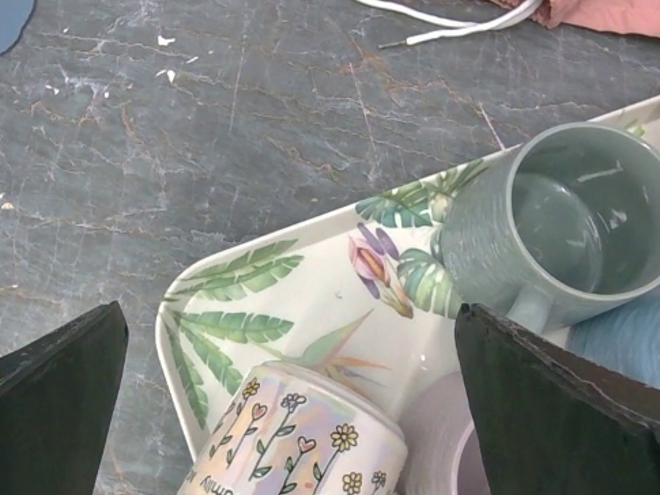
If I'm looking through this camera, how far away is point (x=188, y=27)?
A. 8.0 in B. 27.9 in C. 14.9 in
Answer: C. 14.9 in
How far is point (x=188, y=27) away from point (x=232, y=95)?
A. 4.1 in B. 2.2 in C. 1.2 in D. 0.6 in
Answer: B. 2.2 in
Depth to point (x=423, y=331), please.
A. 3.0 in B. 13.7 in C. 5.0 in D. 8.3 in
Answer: B. 13.7 in
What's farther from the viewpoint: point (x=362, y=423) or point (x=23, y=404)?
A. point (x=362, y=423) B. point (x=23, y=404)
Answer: A. point (x=362, y=423)
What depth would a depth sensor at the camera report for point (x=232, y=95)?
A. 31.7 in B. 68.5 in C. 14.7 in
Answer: C. 14.7 in
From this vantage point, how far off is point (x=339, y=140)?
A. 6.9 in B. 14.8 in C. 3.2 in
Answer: B. 14.8 in
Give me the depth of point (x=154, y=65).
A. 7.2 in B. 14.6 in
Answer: B. 14.6 in
